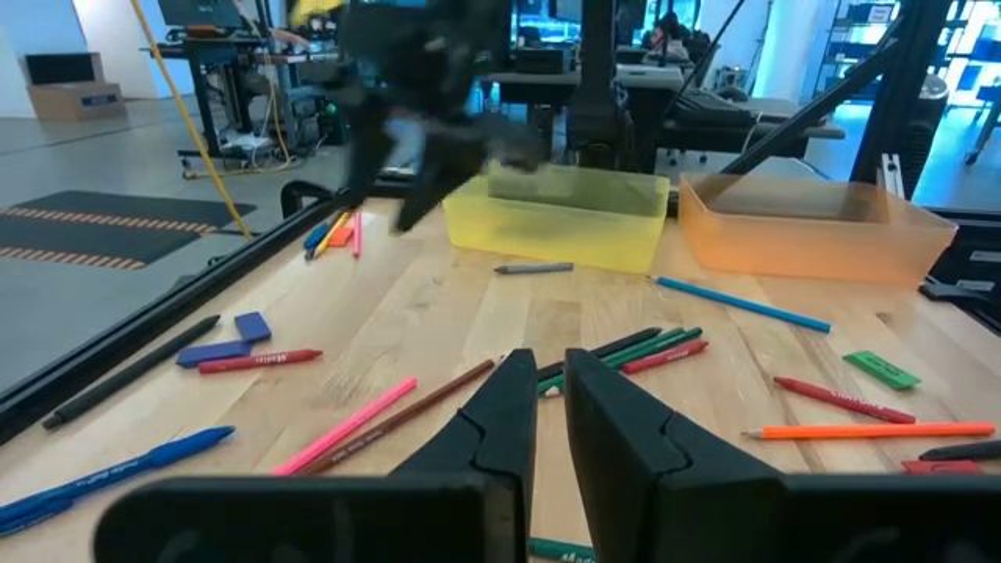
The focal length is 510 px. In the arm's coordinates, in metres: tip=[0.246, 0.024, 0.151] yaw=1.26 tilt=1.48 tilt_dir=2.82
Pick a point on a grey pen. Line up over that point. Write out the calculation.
Grey pen: pixel (512, 268)
Going straight down, the gripper lands: below the image
Gap right in the image ≈ 0.004 m
Gap up in the image ≈ 0.414 m
Image right, in the arm's axes = (cos(yaw), sin(yaw)) = (cos(1.26), sin(1.26)) = (0.306, 0.952)
Image up, in the arm's axes = (-sin(yaw), cos(yaw)) = (-0.952, 0.306)
Move = gap right * image right + gap up * image up = 0.004 * (0.306, 0.952) + 0.414 * (-0.952, 0.306) = (-0.393, 0.130) m
Target = tip + move = (0.246, 0.024) + (-0.393, 0.130) = (-0.147, 0.154) m
Distance to move = sqrt((-0.393)^2 + 0.130^2) = 0.414 m
Lined up before moving (within 0.02 m)? 0.414 >= 0.02, so no
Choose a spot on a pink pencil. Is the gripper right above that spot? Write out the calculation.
Pink pencil: pixel (332, 438)
Going straight down, the gripper lands: below the image
Gap right in the image ≈ -0.112 m
Gap up in the image ≈ 0.154 m
Image right, in the arm's axes = (cos(yaw), sin(yaw)) = (cos(1.26), sin(1.26)) = (0.306, 0.952)
Image up, in the arm's axes = (-sin(yaw), cos(yaw)) = (-0.952, 0.306)
Move = gap right * image right + gap up * image up = -0.112 * (0.306, 0.952) + 0.154 * (-0.952, 0.306) = (-0.181, -0.059) m
Target = tip + move = (0.246, 0.024) + (-0.181, -0.059) = (0.065, -0.035) m
Distance to move = sqrt((-0.181)^2 + (-0.059)^2) = 0.190 m
Lined up (within 0.02 m)? 0.190 >= 0.02, so no
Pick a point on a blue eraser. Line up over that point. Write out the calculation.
Blue eraser: pixel (196, 354)
Going straight down, the gripper lands: below the image
Gap right in the image ≈ -0.244 m
Gap up in the image ≈ 0.240 m
Image right, in the arm's axes = (cos(yaw), sin(yaw)) = (cos(1.26), sin(1.26)) = (0.306, 0.952)
Image up, in the arm's axes = (-sin(yaw), cos(yaw)) = (-0.952, 0.306)
Move = gap right * image right + gap up * image up = -0.244 * (0.306, 0.952) + 0.240 * (-0.952, 0.306) = (-0.303, -0.159) m
Target = tip + move = (0.246, 0.024) + (-0.303, -0.159) = (-0.057, -0.135) m
Distance to move = sqrt((-0.303)^2 + (-0.159)^2) = 0.342 m
Lined up before moving (within 0.02 m)? 0.342 >= 0.02, so no
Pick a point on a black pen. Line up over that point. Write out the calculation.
Black pen: pixel (85, 401)
Going straight down, the gripper lands: below the image
Gap right in the image ≈ -0.287 m
Gap up in the image ≈ 0.182 m
Image right, in the arm's axes = (cos(yaw), sin(yaw)) = (cos(1.26), sin(1.26)) = (0.306, 0.952)
Image up, in the arm's axes = (-sin(yaw), cos(yaw)) = (-0.952, 0.306)
Move = gap right * image right + gap up * image up = -0.287 * (0.306, 0.952) + 0.182 * (-0.952, 0.306) = (-0.261, -0.218) m
Target = tip + move = (0.246, 0.024) + (-0.261, -0.218) = (-0.015, -0.194) m
Distance to move = sqrt((-0.261)^2 + (-0.218)^2) = 0.340 m
Lined up before moving (within 0.02 m)? 0.340 >= 0.02, so no
